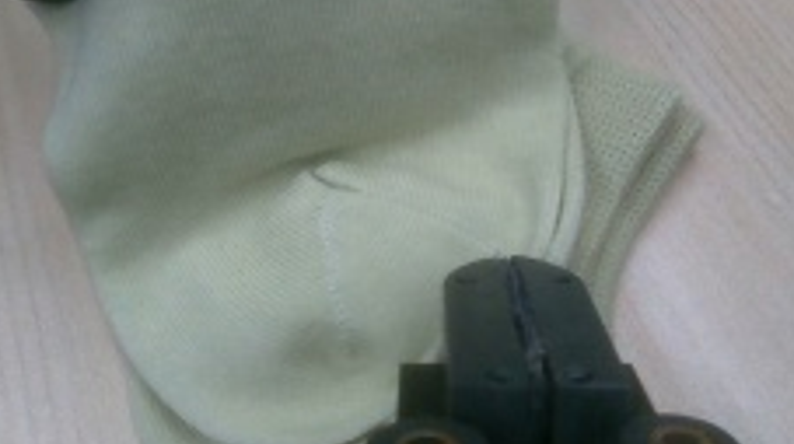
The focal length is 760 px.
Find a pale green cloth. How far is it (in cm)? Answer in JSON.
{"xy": [337, 127], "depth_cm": 10.8}
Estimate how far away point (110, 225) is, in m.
0.121
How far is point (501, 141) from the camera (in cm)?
11.7
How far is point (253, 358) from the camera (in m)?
0.115
